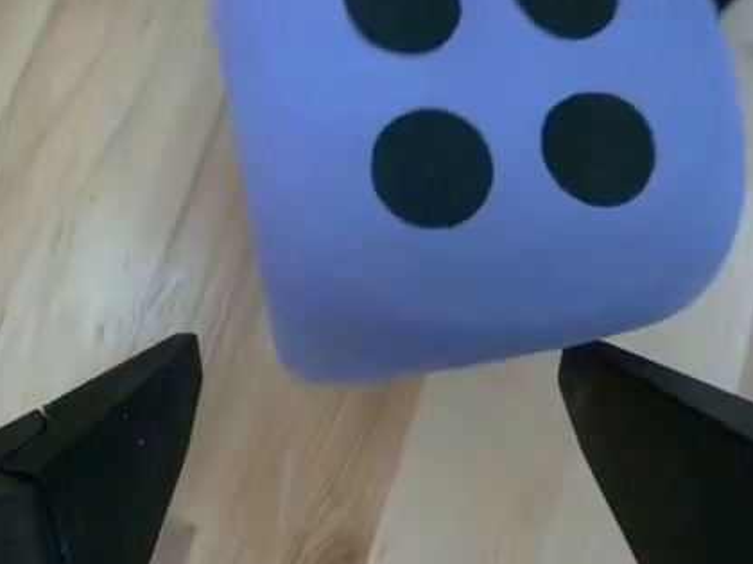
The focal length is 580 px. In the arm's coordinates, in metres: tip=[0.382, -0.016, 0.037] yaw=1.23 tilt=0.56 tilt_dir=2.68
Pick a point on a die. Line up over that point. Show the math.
Die: at (483, 83)
Where the gripper would land: (390, 362)
Offset right in the image ≈ 0.009 m
Offset up in the image ≈ 0.038 m
Image right, in the arm's axes = (cos(yaw), sin(yaw)) = (cos(1.23), sin(1.23)) = (0.334, 0.942)
Image up, in the arm's axes = (-sin(yaw), cos(yaw)) = (-0.942, 0.334)
Move = offset right × image right + offset up × image up = 0.009 × (0.334, 0.942) + 0.038 × (-0.942, 0.334) = (-0.033, 0.021) m
Target = tip + move = (0.382, -0.016) + (-0.033, 0.021) = (0.349, 0.005) m
Distance to move = √((-0.033)² + 0.021²) = 0.039 m
Lined up already (within 0.02 m)? 0.039 ≥ 0.02, so no
